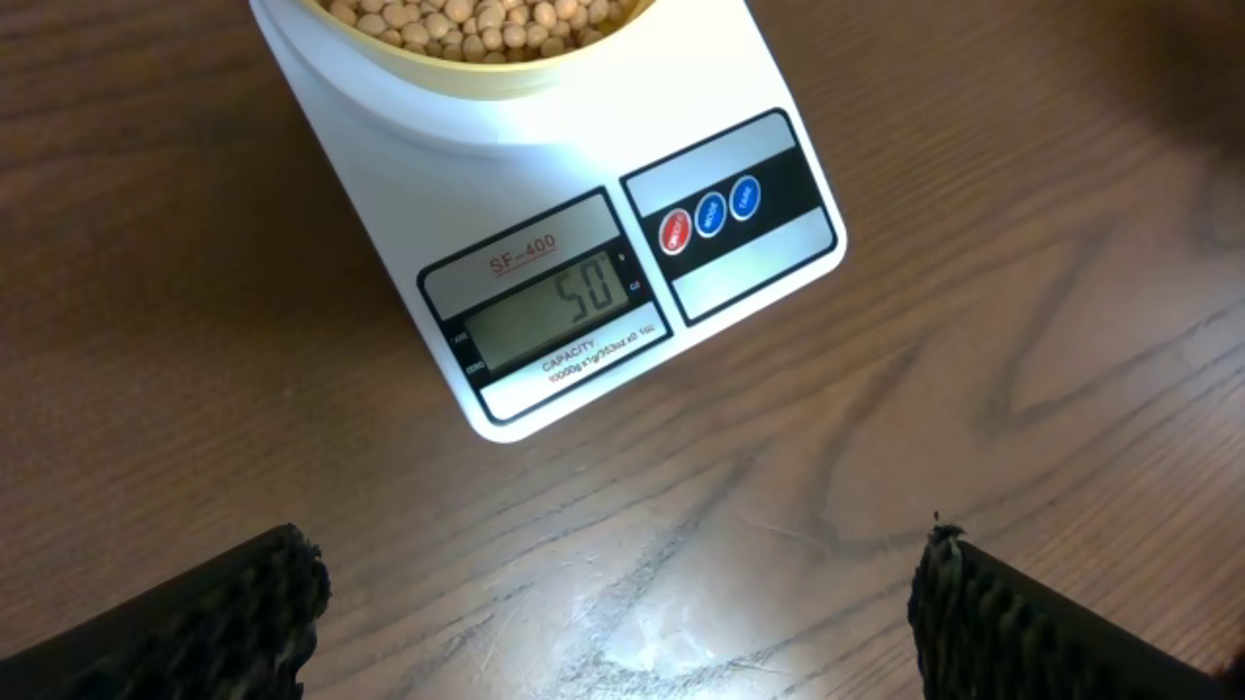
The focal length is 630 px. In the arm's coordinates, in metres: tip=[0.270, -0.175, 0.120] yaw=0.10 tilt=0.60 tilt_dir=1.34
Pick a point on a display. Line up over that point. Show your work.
Display: at (537, 317)
Going straight down, the gripper lands at: (543, 485)
Offset right in the picture ≈ -0.005 m
Offset up in the picture ≈ 0.056 m
Picture right, in the arm's axes = (cos(yaw), sin(yaw)) = (cos(0.10), sin(0.10)) = (0.995, 0.100)
Picture up, in the arm's axes = (-sin(yaw), cos(yaw)) = (-0.100, 0.995)
Move = offset right · picture right + offset up · picture up = -0.005 · (0.995, 0.100) + 0.056 · (-0.100, 0.995) = (-0.011, 0.055) m
Goal = tip + move = (0.270, -0.175) + (-0.011, 0.055) = (0.259, -0.120) m
Length of the move = √((-0.011)² + 0.055²) = 0.056 m
Lined up to begin with (within 0.02 m)? 0.056 ≥ 0.02, so no
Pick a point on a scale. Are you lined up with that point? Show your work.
Scale: at (598, 214)
Going straight down, the gripper lands at: (543, 485)
Offset right in the picture ≈ 0.013 m
Offset up in the picture ≈ 0.090 m
Picture right, in the arm's axes = (cos(yaw), sin(yaw)) = (cos(0.10), sin(0.10)) = (0.995, 0.100)
Picture up, in the arm's axes = (-sin(yaw), cos(yaw)) = (-0.100, 0.995)
Move = offset right · picture right + offset up · picture up = 0.013 · (0.995, 0.100) + 0.090 · (-0.100, 0.995) = (0.004, 0.091) m
Goal = tip + move = (0.270, -0.175) + (0.004, 0.091) = (0.274, -0.084) m
Length of the move = √(0.004² + 0.091²) = 0.091 m
Lined up (within 0.02 m)? 0.091 ≥ 0.02, so no
